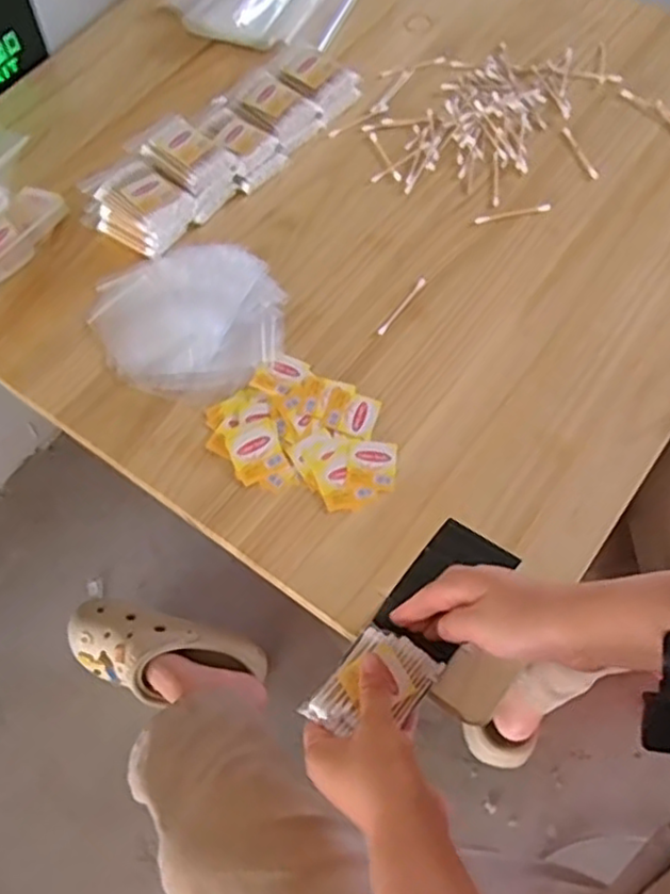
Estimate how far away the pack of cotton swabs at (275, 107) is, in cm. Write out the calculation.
Edges: (242, 80), (310, 138)
Real size ~ 9.1 cm
Size in pixels = sqrt((310 - 242)**2 + (138 - 80)**2) = 89 px
Focal length ~ 740 px
Depth = focal length * real size / size in pixels = 740 * 9.1 / 89 = 75.7 cm
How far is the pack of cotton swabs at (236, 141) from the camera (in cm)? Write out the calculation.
Edges: (215, 99), (266, 181)
Real size ~ 9.7 cm
Size in pixels = sqrt((266 - 215)**2 + (181 - 99)**2) = 97 px
Depth = focal length * real size / size in pixels = 740 * 9.7 / 97 = 74.0 cm
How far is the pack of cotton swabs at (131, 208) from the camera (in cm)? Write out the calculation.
Edges: (91, 177), (178, 241)
Real size ~ 10.1 cm
Size in pixels = sqrt((178 - 91)**2 + (241 - 177)**2) = 108 px
Depth = focal length * real size / size in pixels = 740 * 10.1 / 108 = 69.2 cm
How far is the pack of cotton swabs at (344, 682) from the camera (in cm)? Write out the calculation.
Edges: (413, 643), (334, 735)
Real size ~ 8.4 cm
Size in pixels = sqrt((413 - 334)**2 + (735 - 643)**2) = 121 px
Depth = focal length * real size / size in pixels = 740 * 8.4 / 121 = 51.4 cm
